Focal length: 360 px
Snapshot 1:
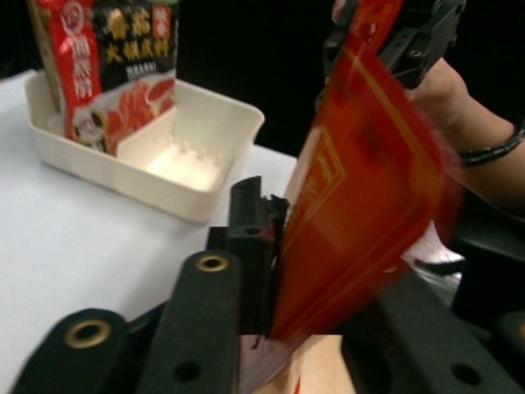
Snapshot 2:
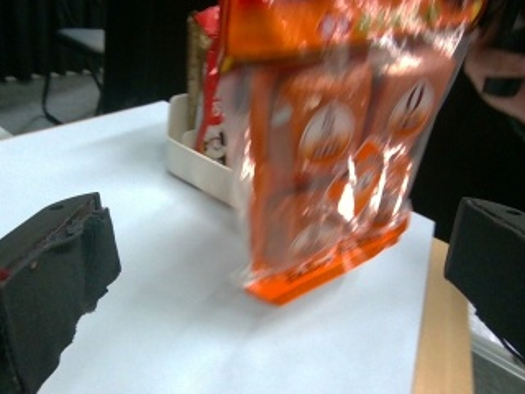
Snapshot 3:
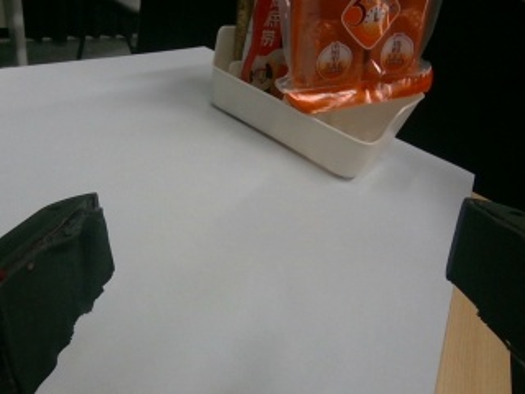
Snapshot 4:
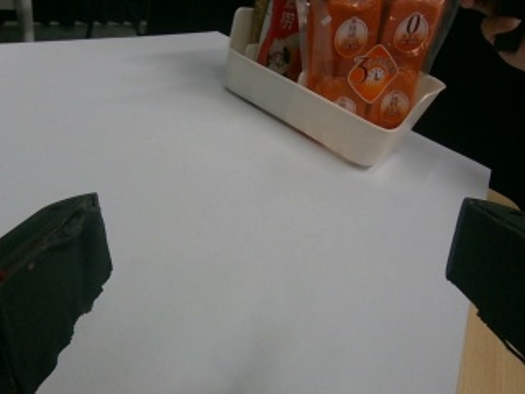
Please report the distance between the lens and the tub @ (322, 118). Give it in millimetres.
382mm
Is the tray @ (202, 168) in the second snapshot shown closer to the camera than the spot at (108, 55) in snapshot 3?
yes
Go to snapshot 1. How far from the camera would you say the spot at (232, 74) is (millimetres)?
793mm
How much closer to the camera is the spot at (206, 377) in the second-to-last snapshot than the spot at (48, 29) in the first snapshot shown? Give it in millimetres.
112mm
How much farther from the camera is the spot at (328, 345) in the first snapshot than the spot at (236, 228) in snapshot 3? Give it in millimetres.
45mm
